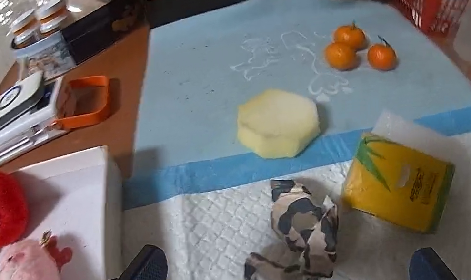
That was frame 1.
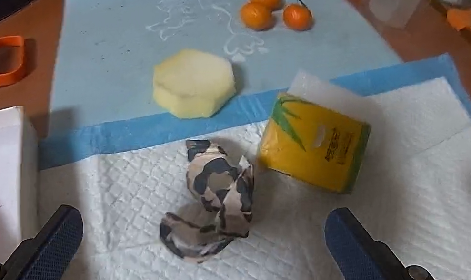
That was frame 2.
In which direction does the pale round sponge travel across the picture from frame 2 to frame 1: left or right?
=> Right.
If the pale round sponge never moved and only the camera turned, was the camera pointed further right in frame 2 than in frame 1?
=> Yes.
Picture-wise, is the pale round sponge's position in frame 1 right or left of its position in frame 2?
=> Right.
